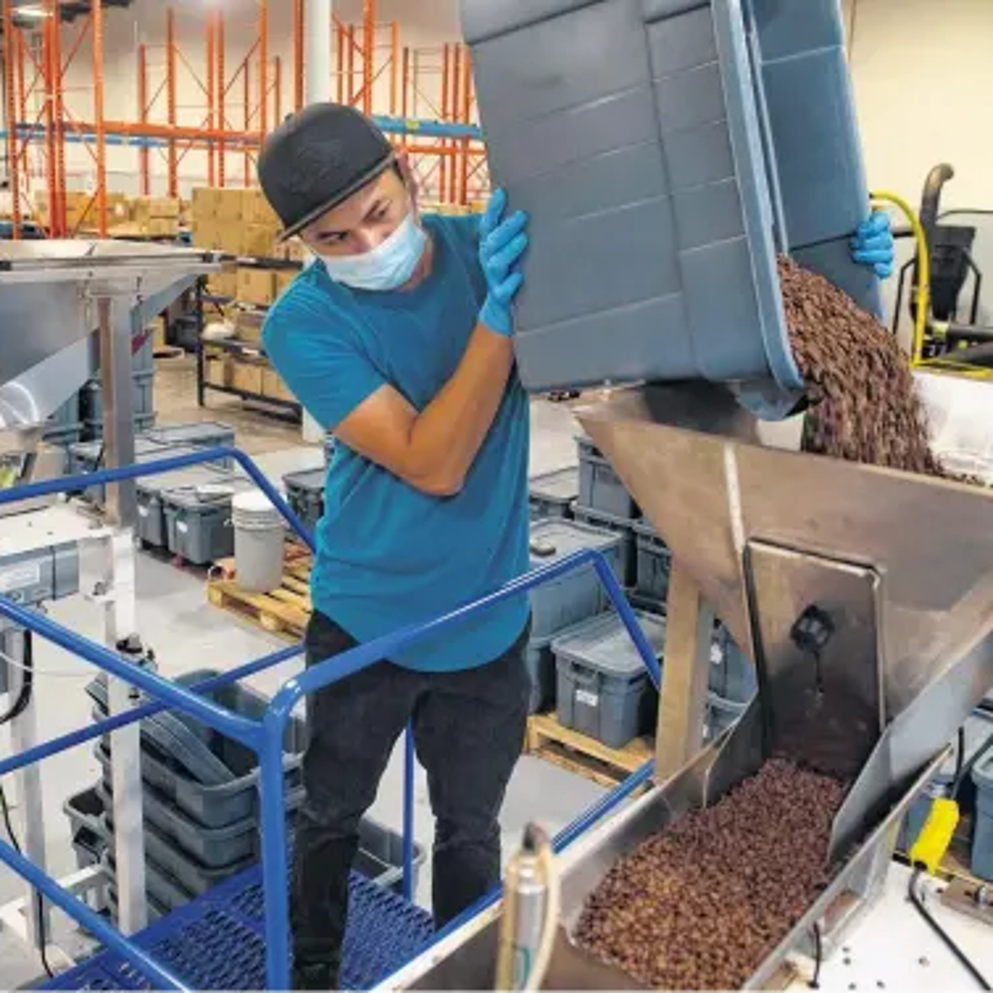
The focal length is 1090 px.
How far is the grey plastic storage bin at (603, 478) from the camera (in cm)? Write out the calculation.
Endpoints: (576, 437), (630, 519)
True span: about 46.4 cm
Span in pixels = sqrt((630 - 576)^2 + (519 - 437)^2) = 98 px
Distance from the camera = focal length * true span / span in pixels = 1090 * 46.4 / 98 = 516.1 cm
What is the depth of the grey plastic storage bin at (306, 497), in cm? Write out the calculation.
Endpoints: (312, 468), (311, 529)
True span: about 33.5 cm
Span in pixels = sqrt((312 - 311)^2 + (529 - 468)^2) = 61 px
Distance from the camera = focal length * true span / span in pixels = 1090 * 33.5 / 61 = 598.6 cm
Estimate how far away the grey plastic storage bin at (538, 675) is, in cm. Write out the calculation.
Endpoints: (538, 637), (541, 713)
True span: about 32.6 cm
Span in pixels = sqrt((541 - 538)^2 + (713 - 637)^2) = 76 px
Distance from the camera = focal length * true span / span in pixels = 1090 * 32.6 / 76 = 467.6 cm
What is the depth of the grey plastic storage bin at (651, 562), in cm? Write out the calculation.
Endpoints: (649, 524), (651, 602)
True span: about 35.2 cm
Span in pixels = sqrt((651 - 649)^2 + (602 - 524)^2) = 78 px
Distance from the camera = focal length * true span / span in pixels = 1090 * 35.2 / 78 = 491.9 cm
